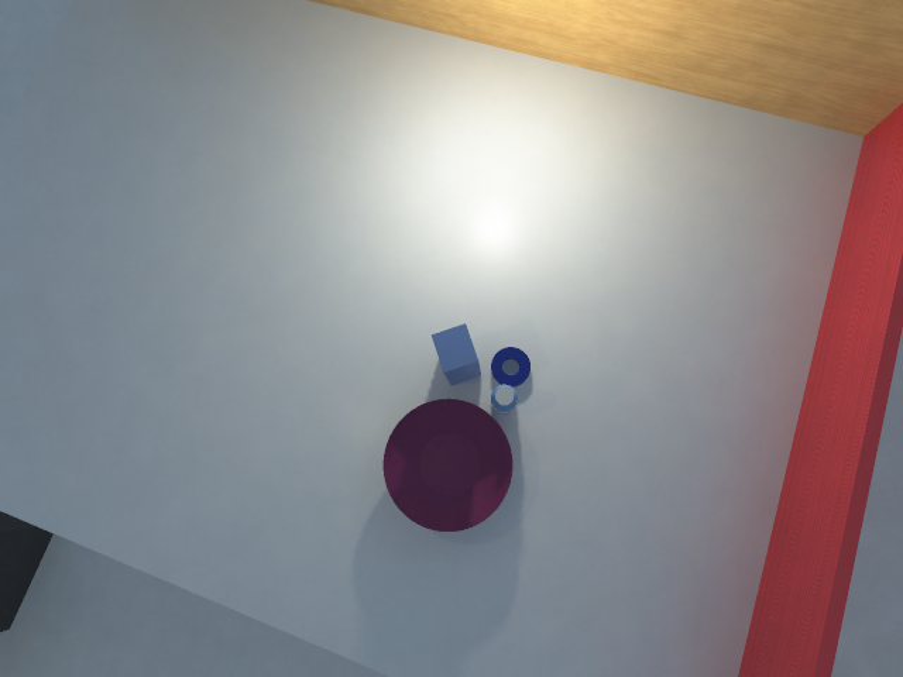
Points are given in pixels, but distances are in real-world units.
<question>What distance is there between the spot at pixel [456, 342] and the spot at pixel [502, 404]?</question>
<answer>~12.9 centimetres.</answer>
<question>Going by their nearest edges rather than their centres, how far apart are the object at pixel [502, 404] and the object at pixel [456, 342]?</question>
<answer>~3.9 centimetres.</answer>
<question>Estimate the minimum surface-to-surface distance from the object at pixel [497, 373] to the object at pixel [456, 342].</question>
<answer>~1.9 centimetres.</answer>
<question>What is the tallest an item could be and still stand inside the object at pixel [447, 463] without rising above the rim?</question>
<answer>~5.5 centimetres.</answer>
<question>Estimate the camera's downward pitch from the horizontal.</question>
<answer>~77 deg.</answer>
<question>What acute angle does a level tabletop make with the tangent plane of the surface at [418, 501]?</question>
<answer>~42 deg.</answer>
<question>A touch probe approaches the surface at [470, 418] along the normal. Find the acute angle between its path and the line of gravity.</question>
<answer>~44 deg.</answer>
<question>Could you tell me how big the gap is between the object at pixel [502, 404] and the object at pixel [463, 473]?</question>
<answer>~1.4 centimetres.</answer>
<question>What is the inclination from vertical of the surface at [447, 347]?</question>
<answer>~90 deg.</answer>
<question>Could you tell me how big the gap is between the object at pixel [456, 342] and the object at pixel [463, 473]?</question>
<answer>~3.0 centimetres.</answer>
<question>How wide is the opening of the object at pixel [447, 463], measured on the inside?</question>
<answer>~21.2 centimetres.</answer>
